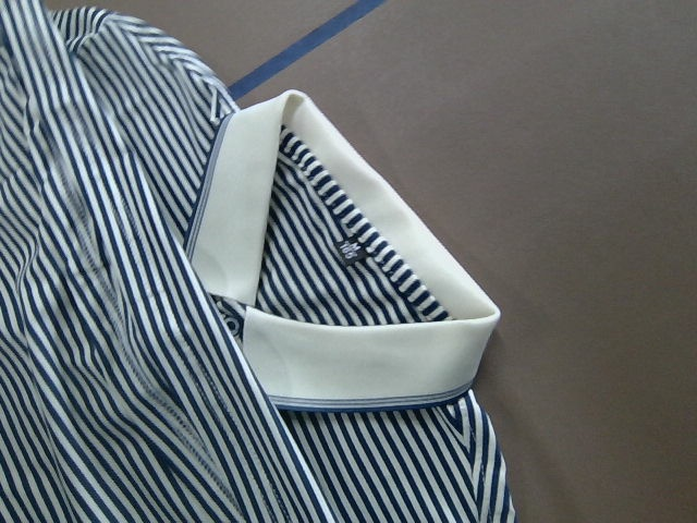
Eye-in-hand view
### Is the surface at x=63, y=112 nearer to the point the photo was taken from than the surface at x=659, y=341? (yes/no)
no

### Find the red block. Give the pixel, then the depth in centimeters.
no red block visible

